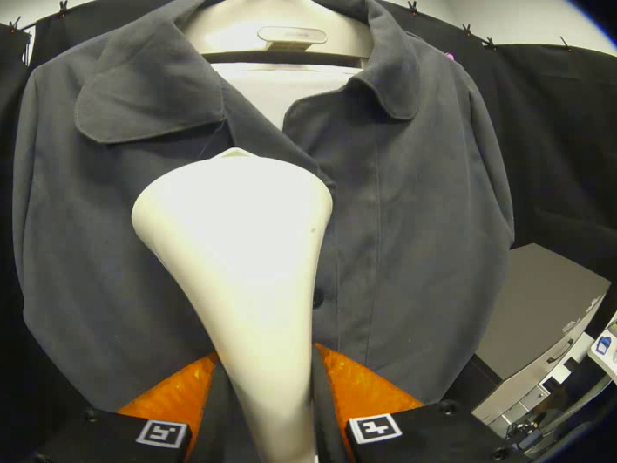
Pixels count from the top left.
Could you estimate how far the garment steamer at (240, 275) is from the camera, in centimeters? Looks like 10.7 cm.
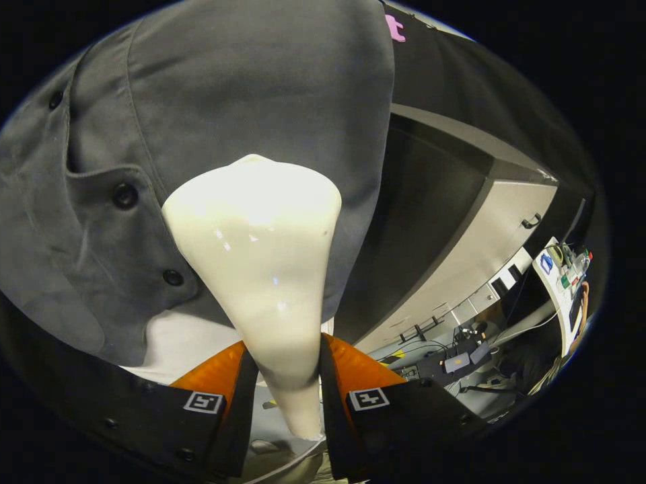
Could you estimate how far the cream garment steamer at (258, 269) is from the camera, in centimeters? Looks like 10.8 cm.
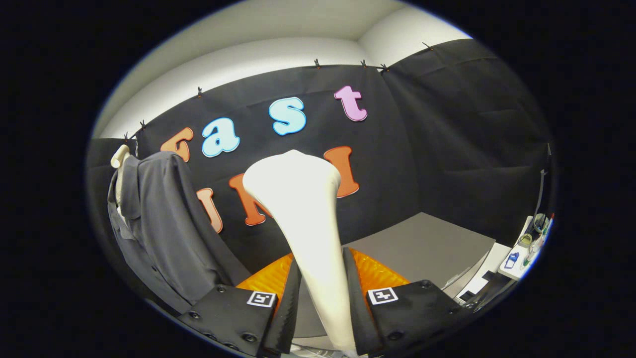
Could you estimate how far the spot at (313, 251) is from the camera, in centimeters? Looks like 10.9 cm.
